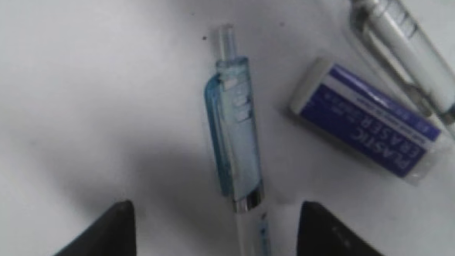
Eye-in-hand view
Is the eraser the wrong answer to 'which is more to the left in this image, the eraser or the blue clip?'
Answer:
yes
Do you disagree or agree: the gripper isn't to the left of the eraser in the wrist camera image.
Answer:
disagree
